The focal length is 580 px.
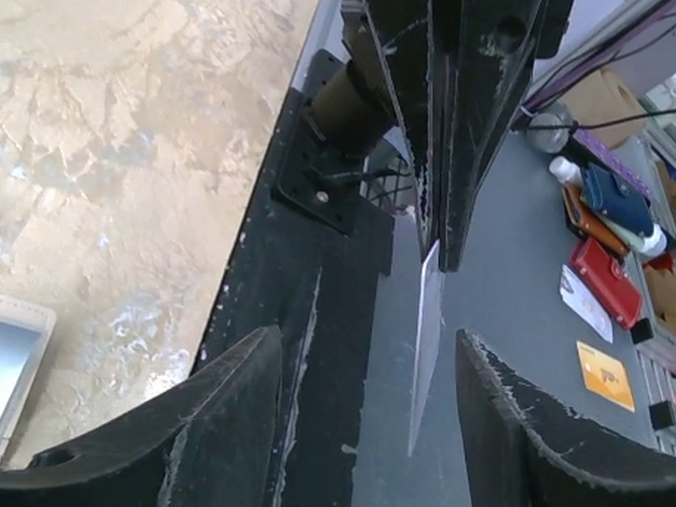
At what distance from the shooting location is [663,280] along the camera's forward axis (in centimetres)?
263.6

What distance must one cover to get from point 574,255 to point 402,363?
1.188 feet

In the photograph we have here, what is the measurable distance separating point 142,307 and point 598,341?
50.2 centimetres

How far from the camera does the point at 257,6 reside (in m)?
0.533

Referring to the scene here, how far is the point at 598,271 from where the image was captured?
2.179 ft

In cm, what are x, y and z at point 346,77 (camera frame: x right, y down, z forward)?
(0.7, -13.5, 44.0)

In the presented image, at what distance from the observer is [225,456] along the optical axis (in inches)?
3.80

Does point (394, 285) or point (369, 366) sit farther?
point (394, 285)

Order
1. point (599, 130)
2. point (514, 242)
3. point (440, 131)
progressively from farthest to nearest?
point (599, 130) > point (514, 242) > point (440, 131)

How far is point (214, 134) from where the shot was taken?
1.384 feet

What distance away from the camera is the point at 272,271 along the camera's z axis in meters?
0.389

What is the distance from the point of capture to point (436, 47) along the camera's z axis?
149 mm

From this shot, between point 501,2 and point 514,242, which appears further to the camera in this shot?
point 514,242

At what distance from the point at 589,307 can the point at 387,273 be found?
0.320 meters

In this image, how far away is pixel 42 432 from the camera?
0.269m

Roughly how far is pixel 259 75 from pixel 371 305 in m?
0.216

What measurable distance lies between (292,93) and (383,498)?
1.080 ft

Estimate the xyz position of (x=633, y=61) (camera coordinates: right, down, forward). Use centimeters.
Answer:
(42.6, -27.8, 78.3)

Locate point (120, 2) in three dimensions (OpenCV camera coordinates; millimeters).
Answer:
(-155, -181, 426)

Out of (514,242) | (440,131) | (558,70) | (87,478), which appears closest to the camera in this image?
(87,478)

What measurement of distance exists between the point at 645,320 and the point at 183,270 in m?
0.579

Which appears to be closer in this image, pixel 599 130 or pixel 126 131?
pixel 126 131

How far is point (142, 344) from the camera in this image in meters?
0.316
